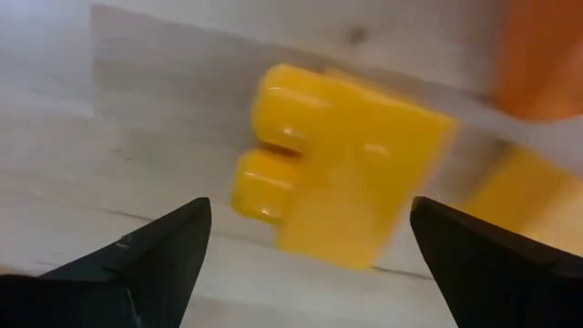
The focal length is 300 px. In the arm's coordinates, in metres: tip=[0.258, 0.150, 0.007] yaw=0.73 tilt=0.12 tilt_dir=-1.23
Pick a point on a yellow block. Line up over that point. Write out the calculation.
Yellow block: pixel (342, 189)
Where the gripper would land: (318, 212)
Error right in the picture: about 0.007 m
Error up in the picture: about 0.014 m
Picture right, in the arm's axes = (cos(yaw), sin(yaw)) = (cos(0.73), sin(0.73)) = (0.745, 0.667)
Picture up, in the arm's axes = (-sin(yaw), cos(yaw)) = (-0.667, 0.745)
Move = error right * picture right + error up * picture up = 0.007 * (0.745, 0.667) + 0.014 * (-0.667, 0.745) = (-0.004, 0.015) m
New position = tip + move = (0.258, 0.150) + (-0.004, 0.015) = (0.254, 0.165) m
Distance to move = sqrt((-0.004)^2 + 0.015^2) = 0.016 m
Lined up before the move (within 0.02 m)? 0.016 < 0.02, so yes
